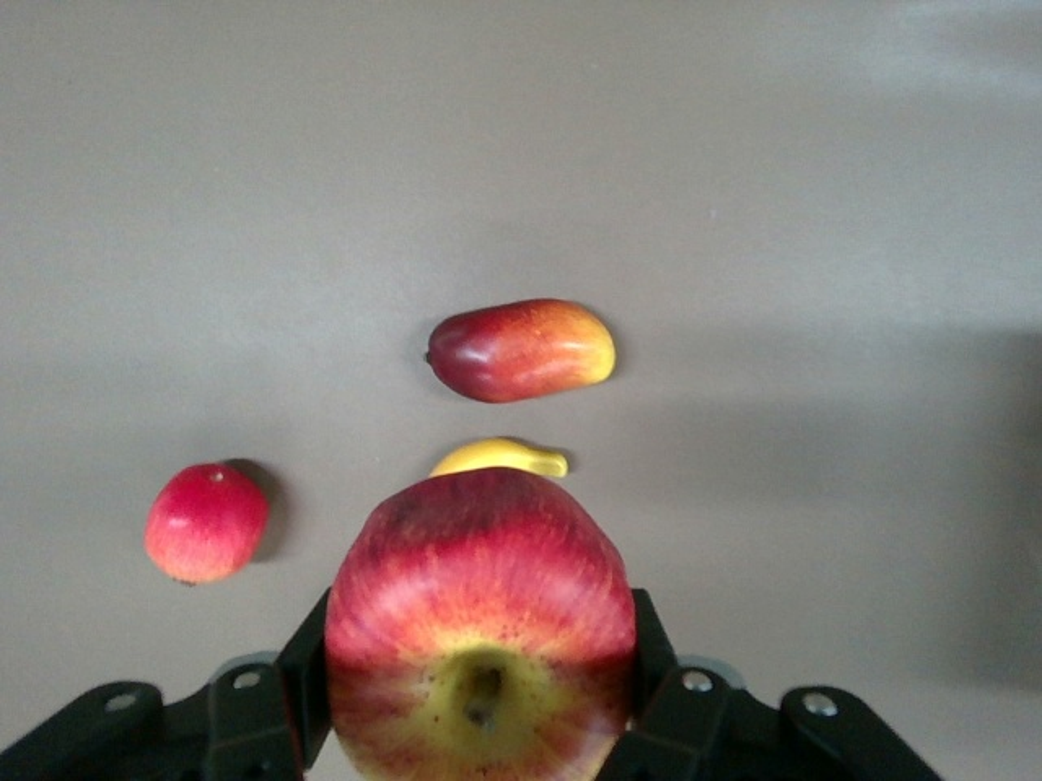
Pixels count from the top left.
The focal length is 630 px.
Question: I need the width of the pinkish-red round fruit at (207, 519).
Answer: ~7.2 cm

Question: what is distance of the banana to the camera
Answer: ~43.1 cm

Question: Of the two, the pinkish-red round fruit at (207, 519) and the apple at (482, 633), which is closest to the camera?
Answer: The apple

